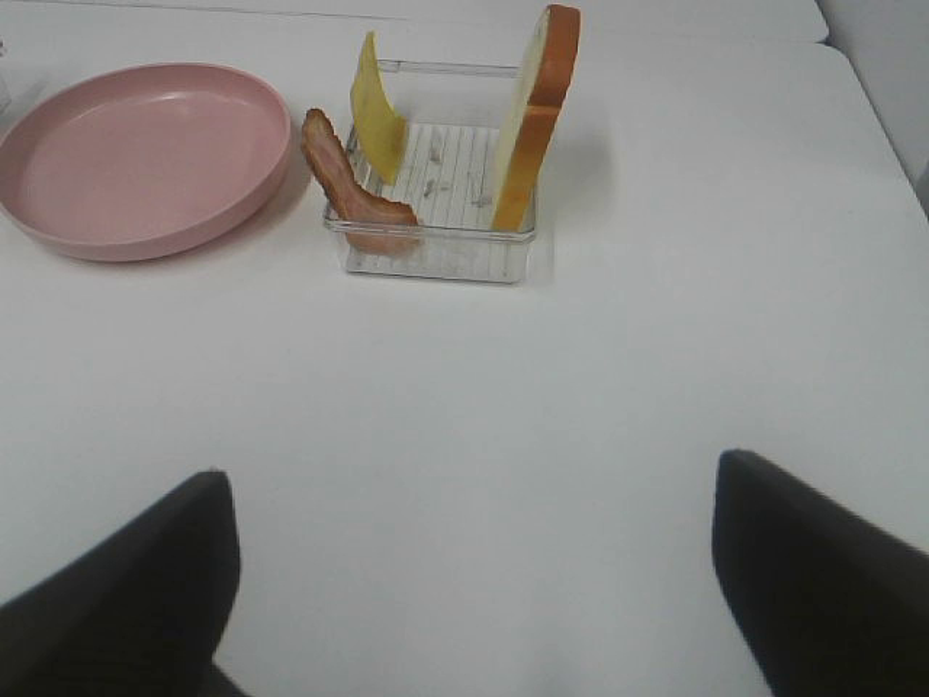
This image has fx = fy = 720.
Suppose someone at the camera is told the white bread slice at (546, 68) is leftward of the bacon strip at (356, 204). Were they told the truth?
no

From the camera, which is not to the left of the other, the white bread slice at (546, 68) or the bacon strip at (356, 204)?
the white bread slice

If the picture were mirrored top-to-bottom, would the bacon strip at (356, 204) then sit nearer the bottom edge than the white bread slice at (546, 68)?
no

